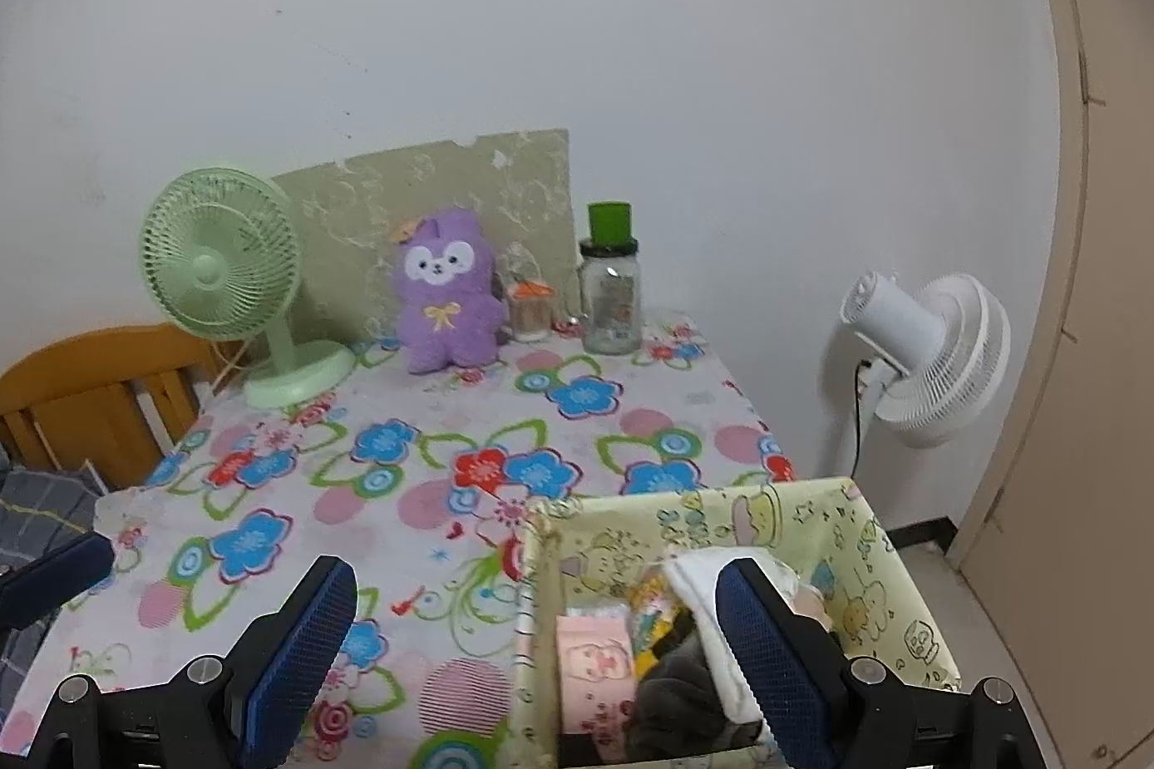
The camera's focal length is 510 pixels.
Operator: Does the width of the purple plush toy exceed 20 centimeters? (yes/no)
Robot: No
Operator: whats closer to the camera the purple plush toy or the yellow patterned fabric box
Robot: The yellow patterned fabric box is nearer.
